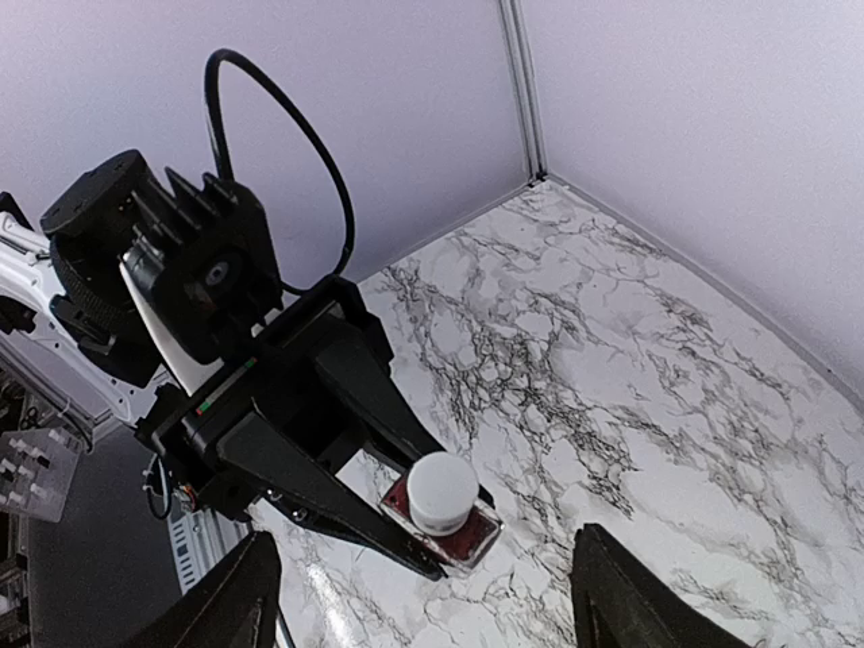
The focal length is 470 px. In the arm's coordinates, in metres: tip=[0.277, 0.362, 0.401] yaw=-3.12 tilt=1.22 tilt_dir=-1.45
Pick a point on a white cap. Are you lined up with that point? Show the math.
White cap: pixel (442, 479)
Spot straight below the gripper: (525, 640)
Error right in the picture ≈ 0.005 m (measured in the arm's xy plane; from this camera angle, the point appears left of the landing spot)
Error up in the picture ≈ 0.017 m
Picture right, in the arm's axes = (cos(yaw), sin(yaw)) = (cos(-3.12), sin(-3.12)) = (-1.000, -0.022)
Picture up, in the arm's axes = (-sin(yaw), cos(yaw)) = (0.022, -1.000)
Move = error right * picture right + error up * picture up = 0.005 * (-1.000, -0.022) + 0.017 * (0.022, -1.000) = (-0.005, -0.017) m
Target = tip + move = (0.277, 0.362) + (-0.005, -0.017) = (0.272, 0.345) m
Distance to move = sqrt((-0.005)^2 + (-0.017)^2) = 0.018 m
Lined up (within 0.02 m)? 0.018 < 0.02, so yes
